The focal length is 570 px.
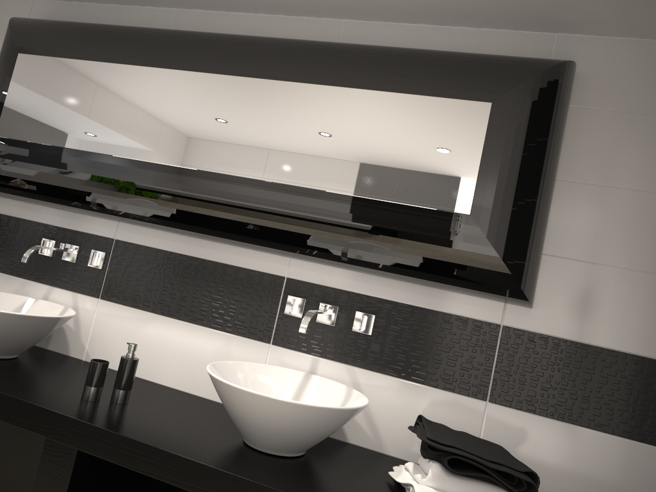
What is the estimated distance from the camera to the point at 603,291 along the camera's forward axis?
6.48 feet

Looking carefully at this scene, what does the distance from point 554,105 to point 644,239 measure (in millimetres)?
560

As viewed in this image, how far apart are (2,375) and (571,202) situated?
2135 millimetres

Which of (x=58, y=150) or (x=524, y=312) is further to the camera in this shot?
(x=58, y=150)

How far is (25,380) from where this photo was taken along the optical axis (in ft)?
6.65

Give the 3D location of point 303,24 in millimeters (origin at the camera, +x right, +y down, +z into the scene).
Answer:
(-105, -888, 2481)

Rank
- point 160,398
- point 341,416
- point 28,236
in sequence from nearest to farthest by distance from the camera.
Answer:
point 341,416 → point 160,398 → point 28,236

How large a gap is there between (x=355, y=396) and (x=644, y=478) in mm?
976

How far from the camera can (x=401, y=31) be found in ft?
7.69

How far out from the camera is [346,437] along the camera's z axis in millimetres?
2151

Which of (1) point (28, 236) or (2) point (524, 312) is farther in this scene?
(1) point (28, 236)

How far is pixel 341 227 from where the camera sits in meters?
2.04

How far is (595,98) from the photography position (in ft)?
6.84

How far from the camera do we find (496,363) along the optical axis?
2039 millimetres

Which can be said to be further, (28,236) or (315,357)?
(28,236)

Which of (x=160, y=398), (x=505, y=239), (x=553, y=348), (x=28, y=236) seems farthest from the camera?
(x=28, y=236)

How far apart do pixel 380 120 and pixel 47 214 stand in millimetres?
1708

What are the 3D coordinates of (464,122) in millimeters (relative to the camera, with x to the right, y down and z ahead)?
(468, -358, 1944)

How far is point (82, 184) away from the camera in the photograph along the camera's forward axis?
2403mm

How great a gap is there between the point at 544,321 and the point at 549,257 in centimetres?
23

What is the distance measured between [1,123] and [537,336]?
2.42 m

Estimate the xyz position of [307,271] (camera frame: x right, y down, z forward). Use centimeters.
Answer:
(-8, 18, 230)

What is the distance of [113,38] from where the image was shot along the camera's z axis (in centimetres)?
247
